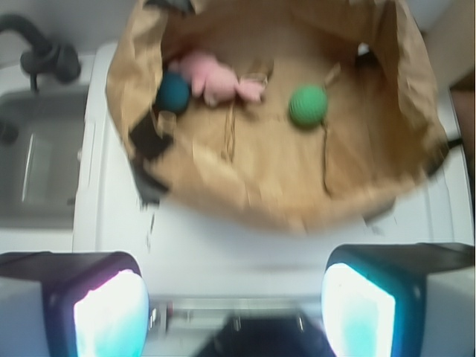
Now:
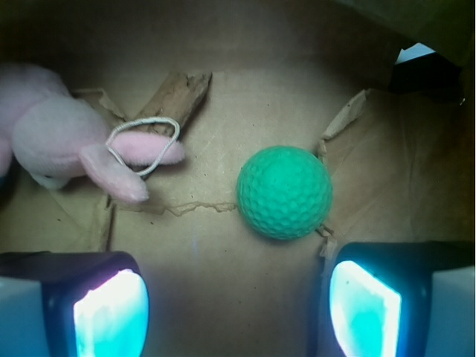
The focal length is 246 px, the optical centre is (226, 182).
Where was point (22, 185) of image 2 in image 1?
[190, 108]
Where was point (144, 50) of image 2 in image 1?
[244, 50]
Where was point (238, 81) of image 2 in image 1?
[285, 64]
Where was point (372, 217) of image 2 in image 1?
[348, 122]
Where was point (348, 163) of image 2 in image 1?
[336, 98]
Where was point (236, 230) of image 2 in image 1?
[287, 127]
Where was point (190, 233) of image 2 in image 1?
[267, 128]
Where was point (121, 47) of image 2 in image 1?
[234, 49]
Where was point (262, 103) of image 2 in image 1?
[296, 73]
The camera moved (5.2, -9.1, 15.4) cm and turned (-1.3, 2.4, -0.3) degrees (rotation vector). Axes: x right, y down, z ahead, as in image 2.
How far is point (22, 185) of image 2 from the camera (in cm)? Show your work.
Same point in image 1: (190, 108)
Lens distortion: too large to triangulate
Depth by eye ≈ 11.8 cm
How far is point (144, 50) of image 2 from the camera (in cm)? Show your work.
Same point in image 1: (244, 50)
Lens distortion: small
With the camera's turn undone = (244, 50) rotated by (1.3, -2.4, 0.3) degrees = (235, 43)
Shift in x = 235 - 144 = 91 px
Pixels from centre = 235 - 226 = 9 px
Depth = (focal length * move right - pixels from centre * move ahead) / shift = (246 * 5.2 - 9 * 15.4) / 91 = (1279.2 - 138.6) / 91 = 1140.6 / 91 = 12.5 cm
